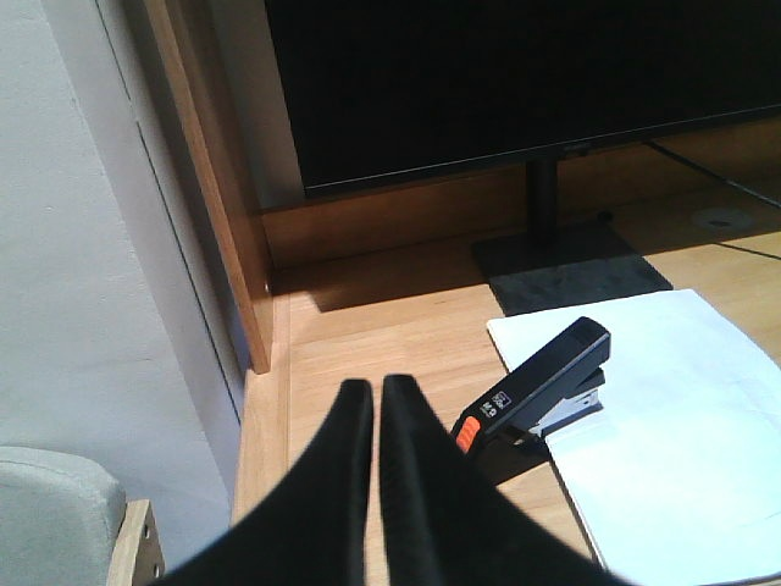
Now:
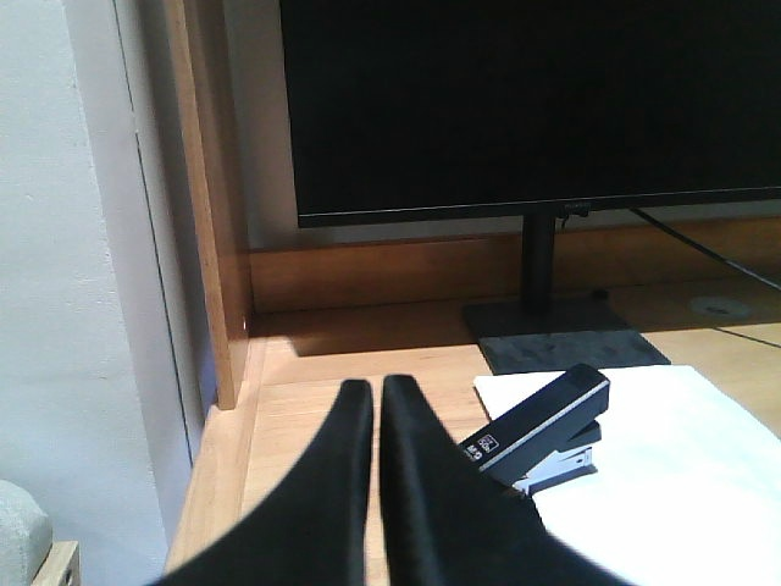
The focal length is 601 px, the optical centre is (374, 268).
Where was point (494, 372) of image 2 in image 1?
[505, 313]
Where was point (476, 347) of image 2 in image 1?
[487, 286]
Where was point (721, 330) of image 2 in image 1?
[723, 244]
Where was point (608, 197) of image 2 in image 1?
[606, 135]
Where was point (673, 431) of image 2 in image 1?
[673, 360]
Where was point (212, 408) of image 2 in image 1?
[249, 372]
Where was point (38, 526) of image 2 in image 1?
[113, 493]
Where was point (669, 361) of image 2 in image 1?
[671, 286]
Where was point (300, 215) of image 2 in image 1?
[306, 186]
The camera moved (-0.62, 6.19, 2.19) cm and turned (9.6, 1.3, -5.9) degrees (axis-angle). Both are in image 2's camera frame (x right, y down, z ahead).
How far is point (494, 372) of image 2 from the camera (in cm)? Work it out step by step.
Match in image 1: (505, 313)
Lens distortion: small
Without the rotation = (505, 313) rotated by (-9.6, -1.3, 5.9) degrees = (484, 429)
Shift in y = 429 - 372 = 57 px
Pixels from centre = 429 - 268 = 161 px
Depth = (focal length * move down - pixels from centre * move ahead) / shift = (601 * 6.19 - 161 * 2.19) / 57 = (3720.19 - 352.59) / 57 = 3367.6 / 57 = 59.1 cm
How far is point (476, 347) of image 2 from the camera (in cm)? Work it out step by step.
Match in image 1: (487, 286)
Lens distortion: small
Without the rotation = (487, 286) rotated by (-9.6, -1.3, 5.9) degrees = (467, 399)
Shift in y = 399 - 347 = 52 px
Pixels from centre = 399 - 268 = 131 px
Depth = (focal length * move down - pixels from centre * move ahead) / shift = (601 * 6.19 - 131 * 2.19) / 52 = (3720.19 - 286.89) / 52 = 3433.3 / 52 = 66.0 cm
